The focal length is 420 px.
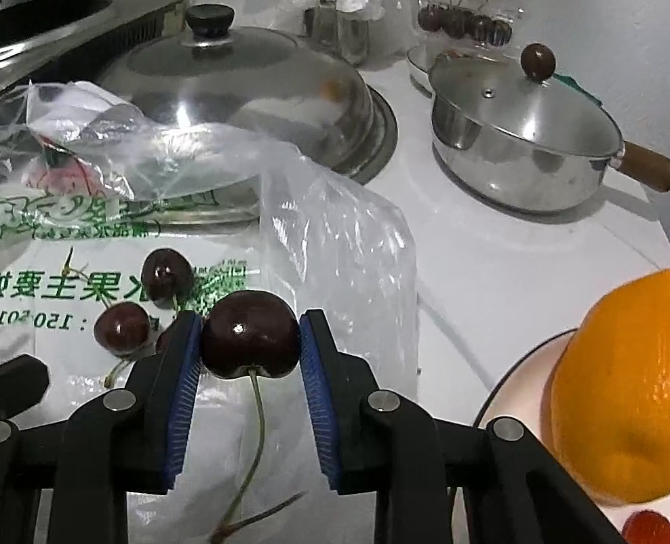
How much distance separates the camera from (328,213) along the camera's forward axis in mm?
171

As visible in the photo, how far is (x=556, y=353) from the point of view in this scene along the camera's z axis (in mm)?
171

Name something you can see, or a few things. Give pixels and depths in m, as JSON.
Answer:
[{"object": "dark cherry", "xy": [251, 335], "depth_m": 0.112}]

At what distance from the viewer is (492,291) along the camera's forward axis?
0.782 feet

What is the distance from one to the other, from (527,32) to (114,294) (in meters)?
0.571

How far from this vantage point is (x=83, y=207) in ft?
0.745

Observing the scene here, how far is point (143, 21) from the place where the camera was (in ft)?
1.271

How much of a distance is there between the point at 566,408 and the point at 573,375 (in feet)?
0.042

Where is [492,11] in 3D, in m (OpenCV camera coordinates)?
(0.173, -0.248, 0.339)

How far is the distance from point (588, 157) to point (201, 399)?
0.272 meters

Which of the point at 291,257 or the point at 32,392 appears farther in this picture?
the point at 291,257

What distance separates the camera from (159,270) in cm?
19.7

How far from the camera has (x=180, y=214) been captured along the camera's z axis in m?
0.236

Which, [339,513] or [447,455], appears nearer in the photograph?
[447,455]

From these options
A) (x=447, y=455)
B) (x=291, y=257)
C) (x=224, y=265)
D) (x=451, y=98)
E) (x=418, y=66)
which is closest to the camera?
(x=447, y=455)

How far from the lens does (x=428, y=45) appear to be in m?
0.393

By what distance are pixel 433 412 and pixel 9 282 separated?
0.250 meters

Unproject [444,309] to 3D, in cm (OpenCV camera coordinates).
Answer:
(6.1, 2.1, 22.7)
